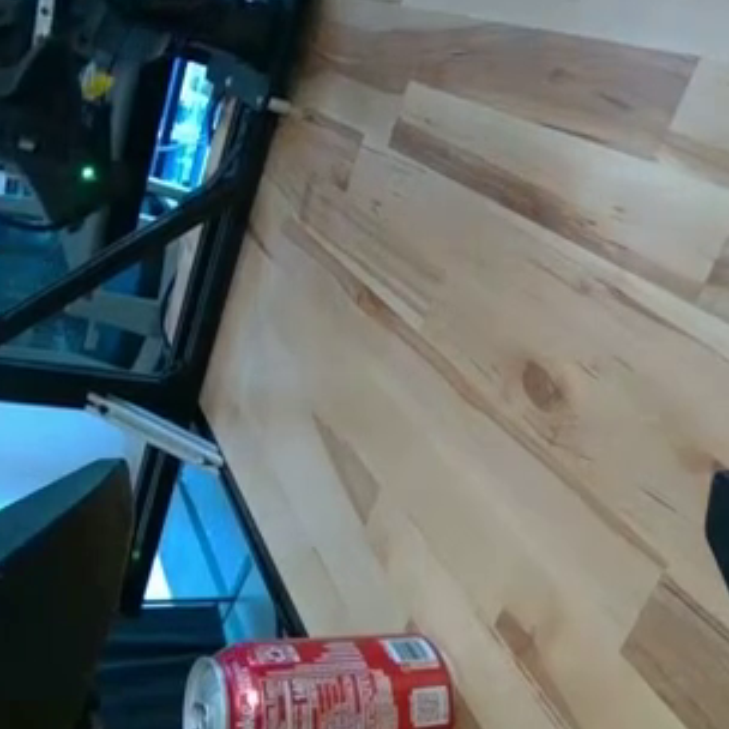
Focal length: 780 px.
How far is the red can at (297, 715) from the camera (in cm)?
37.7
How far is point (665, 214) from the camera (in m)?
0.31
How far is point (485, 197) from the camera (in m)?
0.42
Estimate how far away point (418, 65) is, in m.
0.50
